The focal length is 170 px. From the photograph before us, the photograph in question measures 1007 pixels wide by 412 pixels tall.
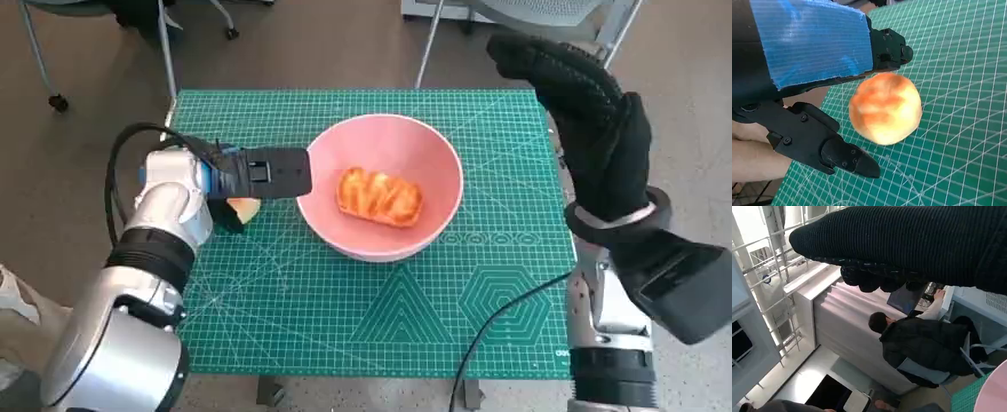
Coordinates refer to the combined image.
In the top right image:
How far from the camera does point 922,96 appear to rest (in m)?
0.186

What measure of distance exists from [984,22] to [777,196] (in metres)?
0.336

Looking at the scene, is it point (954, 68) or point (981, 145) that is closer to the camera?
point (981, 145)

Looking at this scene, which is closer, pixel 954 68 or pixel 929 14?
pixel 954 68

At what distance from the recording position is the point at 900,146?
0.171 metres

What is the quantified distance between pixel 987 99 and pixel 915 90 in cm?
6.4

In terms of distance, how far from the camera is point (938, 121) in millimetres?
164

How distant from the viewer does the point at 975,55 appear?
177mm

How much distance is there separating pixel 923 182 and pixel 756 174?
0.685m

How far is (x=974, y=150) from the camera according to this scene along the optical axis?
13.7 centimetres

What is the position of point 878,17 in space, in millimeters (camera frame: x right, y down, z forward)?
(18, -159, 309)

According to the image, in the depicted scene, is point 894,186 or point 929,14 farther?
point 929,14

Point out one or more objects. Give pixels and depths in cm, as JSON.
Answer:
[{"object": "bun", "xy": [885, 107], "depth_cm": 14.9}]

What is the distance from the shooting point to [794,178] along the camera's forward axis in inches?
8.85

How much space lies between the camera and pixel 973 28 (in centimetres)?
19.3

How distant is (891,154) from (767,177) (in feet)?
2.213

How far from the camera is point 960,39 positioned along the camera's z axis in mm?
195

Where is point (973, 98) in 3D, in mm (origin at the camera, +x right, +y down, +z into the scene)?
(98, -5, 157)
